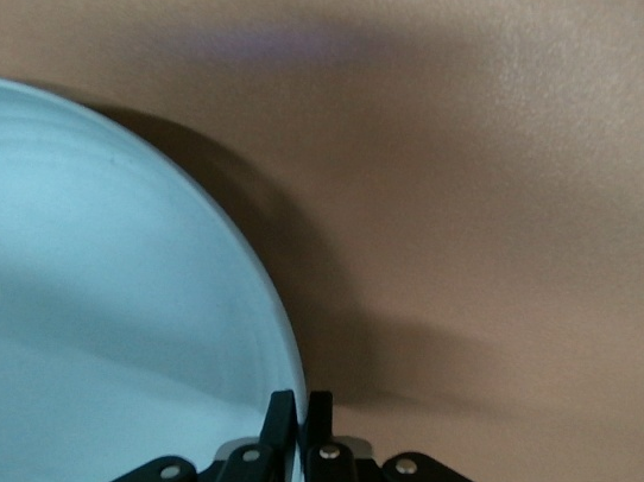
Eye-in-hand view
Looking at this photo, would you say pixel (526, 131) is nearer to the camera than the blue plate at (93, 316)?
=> Yes.
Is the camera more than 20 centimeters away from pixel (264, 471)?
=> No.
